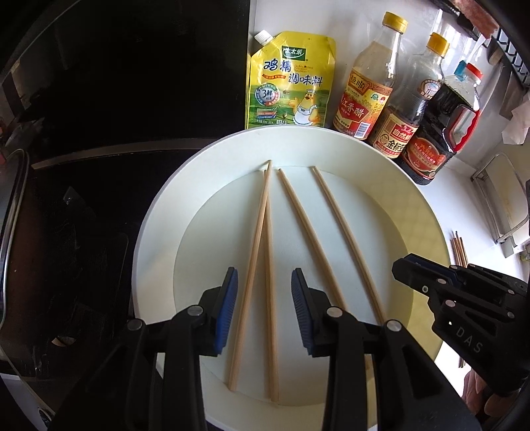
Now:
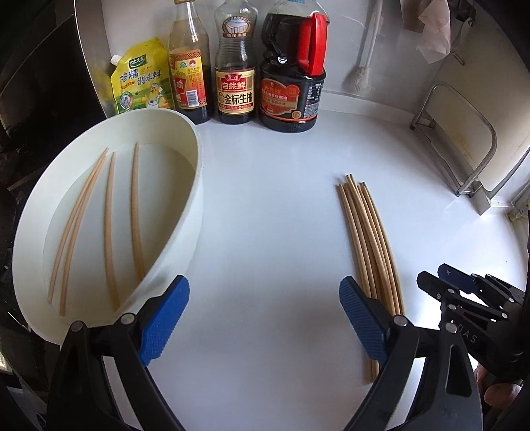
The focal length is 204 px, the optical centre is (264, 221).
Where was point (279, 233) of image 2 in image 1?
hidden
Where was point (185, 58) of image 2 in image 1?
[379, 92]
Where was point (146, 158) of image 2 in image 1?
[338, 194]
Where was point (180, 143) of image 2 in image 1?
[382, 191]
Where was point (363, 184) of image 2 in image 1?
[460, 239]
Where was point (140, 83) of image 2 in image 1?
[291, 81]
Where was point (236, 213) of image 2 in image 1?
hidden
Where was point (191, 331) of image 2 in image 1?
hidden
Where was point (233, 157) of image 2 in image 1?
hidden
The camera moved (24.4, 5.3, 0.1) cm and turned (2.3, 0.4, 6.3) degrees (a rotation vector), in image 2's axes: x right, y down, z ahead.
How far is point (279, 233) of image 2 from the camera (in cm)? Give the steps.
In image 1: hidden, so can't triangulate
Estimated depth: about 21.4 cm
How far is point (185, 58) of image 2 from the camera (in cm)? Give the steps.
In image 1: (379, 92)
Lens distortion: too large to triangulate
Estimated depth: about 20.2 cm
